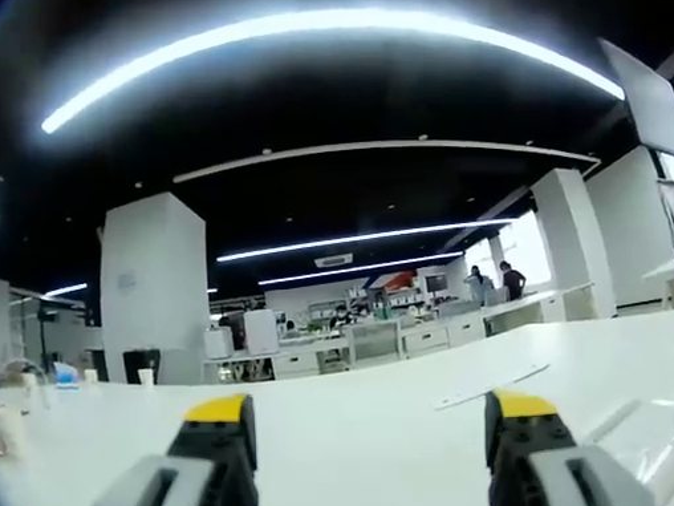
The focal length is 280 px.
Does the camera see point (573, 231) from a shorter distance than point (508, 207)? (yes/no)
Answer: yes
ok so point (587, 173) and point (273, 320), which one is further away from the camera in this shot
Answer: point (587, 173)
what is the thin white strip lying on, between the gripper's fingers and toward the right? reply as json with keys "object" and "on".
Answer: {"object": "thin white strip", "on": "white table"}
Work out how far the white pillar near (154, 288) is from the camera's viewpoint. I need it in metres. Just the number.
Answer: 2.43
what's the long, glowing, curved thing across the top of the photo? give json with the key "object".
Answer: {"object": "ceiling light"}
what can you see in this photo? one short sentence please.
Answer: a white table, two gripper fingers with yellow parts, white pillars, ceiling lights, windows, desks and some people in the background.
